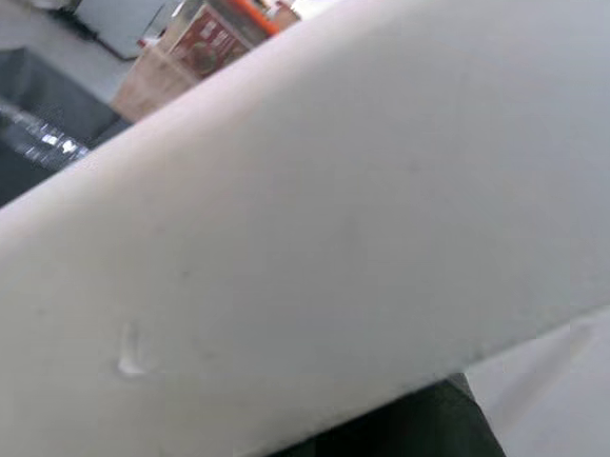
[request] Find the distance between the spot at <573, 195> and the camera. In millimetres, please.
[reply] around 53 millimetres
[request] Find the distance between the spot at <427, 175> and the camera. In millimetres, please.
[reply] around 53 millimetres
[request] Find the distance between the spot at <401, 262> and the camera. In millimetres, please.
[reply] around 57 millimetres
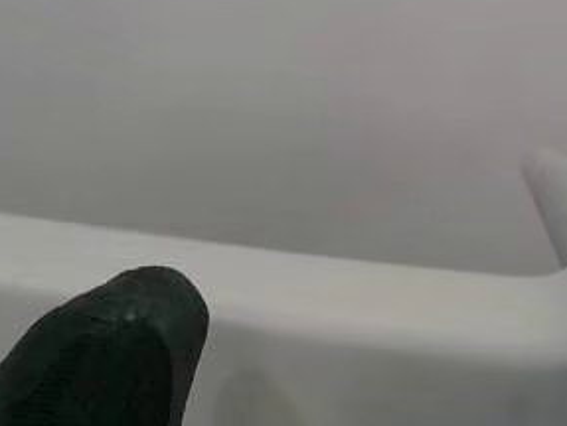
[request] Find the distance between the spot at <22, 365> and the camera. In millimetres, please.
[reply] around 76 millimetres
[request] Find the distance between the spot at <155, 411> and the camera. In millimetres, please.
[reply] around 80 millimetres
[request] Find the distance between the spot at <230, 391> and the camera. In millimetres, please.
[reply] around 125 millimetres
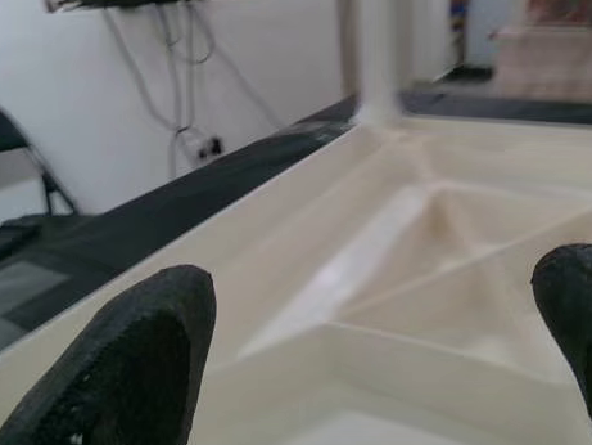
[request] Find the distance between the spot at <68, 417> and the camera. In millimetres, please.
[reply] around 64 millimetres
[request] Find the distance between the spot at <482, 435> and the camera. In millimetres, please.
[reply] around 189 millimetres
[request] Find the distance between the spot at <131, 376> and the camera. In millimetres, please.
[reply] around 72 millimetres
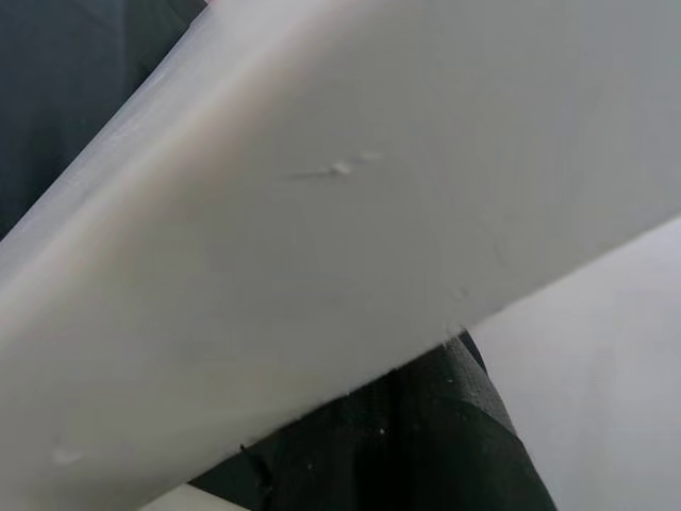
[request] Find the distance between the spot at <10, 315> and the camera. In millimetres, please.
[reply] around 64 millimetres
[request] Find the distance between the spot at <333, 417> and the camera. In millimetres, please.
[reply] around 65 millimetres
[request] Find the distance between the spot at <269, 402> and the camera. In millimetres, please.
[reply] around 67 millimetres
